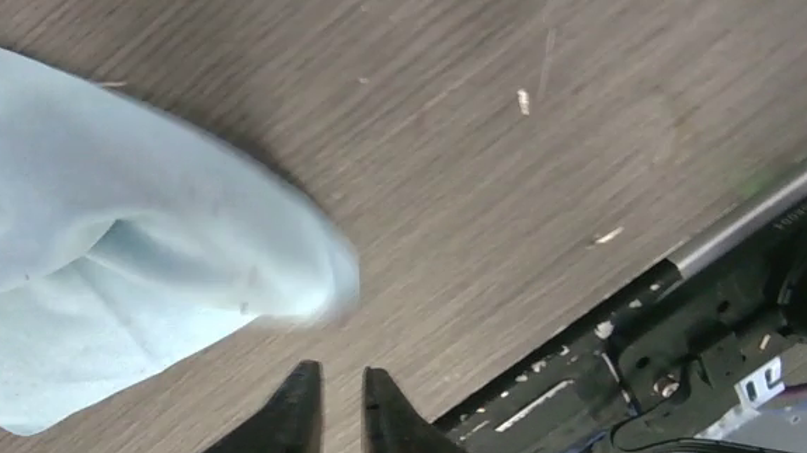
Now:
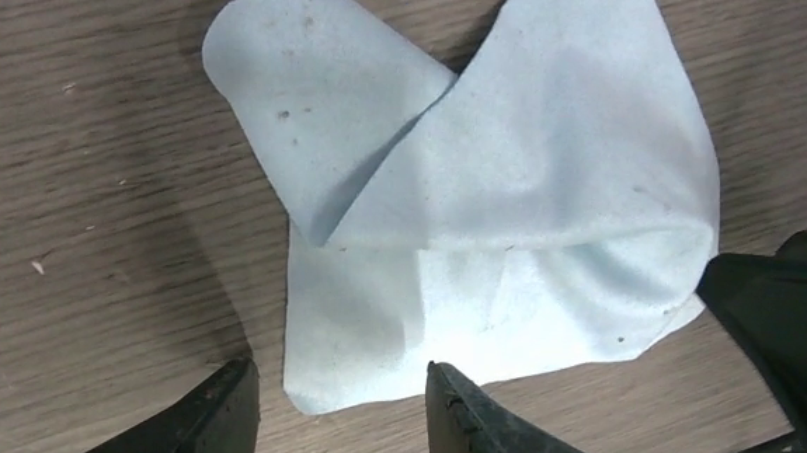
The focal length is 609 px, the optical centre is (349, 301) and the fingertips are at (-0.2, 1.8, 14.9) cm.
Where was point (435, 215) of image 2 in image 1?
out of view
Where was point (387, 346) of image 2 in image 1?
[49, 367]
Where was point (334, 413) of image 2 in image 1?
[54, 427]
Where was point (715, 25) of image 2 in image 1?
[100, 27]
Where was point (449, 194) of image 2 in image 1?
out of view
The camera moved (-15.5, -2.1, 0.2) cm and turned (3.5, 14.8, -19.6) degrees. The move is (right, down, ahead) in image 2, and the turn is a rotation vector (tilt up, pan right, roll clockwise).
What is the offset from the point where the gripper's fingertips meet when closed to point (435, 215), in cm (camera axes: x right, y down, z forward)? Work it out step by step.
In image 1: out of view, so can't triangulate
Depth ≈ 13.2 cm
Right of the camera = (x - centre x) × depth / focal length = (435 - 349) × 13.2 / 609 = 1.9 cm
Down from the camera = (y - centre y) × depth / focal length = (215 - 301) × 13.2 / 609 = -1.9 cm
Offset = (right, down, depth) - fingertips = (1.9, -1.9, 13.2) - (-0.2, 1.8, 14.9) = (2.1, -3.7, -1.7) cm
If I closed now, would that point be between the fingertips? no
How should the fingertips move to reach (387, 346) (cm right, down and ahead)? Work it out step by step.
In image 1: (49, 367)
Lens distortion: small
Corrected for the turn = (49, 367) rotated by (-3.5, -14.8, 19.6) degrees = (-193, 265)
Disparity in x = -193 - 387 = -580 px
Pixels from centre = -193 - 349 = -542 px
Depth = (focal length × move right - pixels from centre × move ahead) / disparity = (609 × (-15.5) - (-542) × 0.2) / (-580) = (-9439.5 - (-108.4)) / (-580) = -9331.1 / (-580) = 16.1 cm
Right of the camera = (x - centre x) × depth / focal length = (387 - 349) × 16.1 / 609 = 1.0 cm
Down from the camera = (y - centre y) × depth / focal length = (346 - 301) × 16.1 / 609 = 1.2 cm
Offset = (right, down, depth) - fingertips = (1.0, 1.2, 16.1) - (-0.2, 1.8, 14.9) = (1.2, -0.6, 1.2) cm
If I closed now, would that point be between the fingertips? maybe
